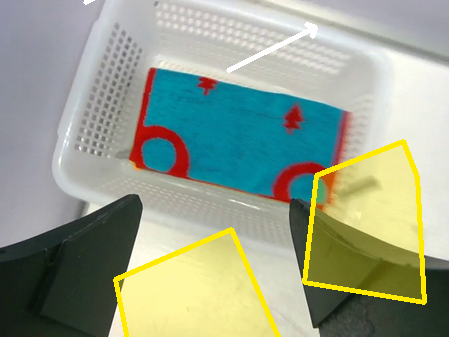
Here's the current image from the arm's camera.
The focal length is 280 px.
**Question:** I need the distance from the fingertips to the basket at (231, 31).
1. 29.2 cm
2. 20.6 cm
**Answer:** 1

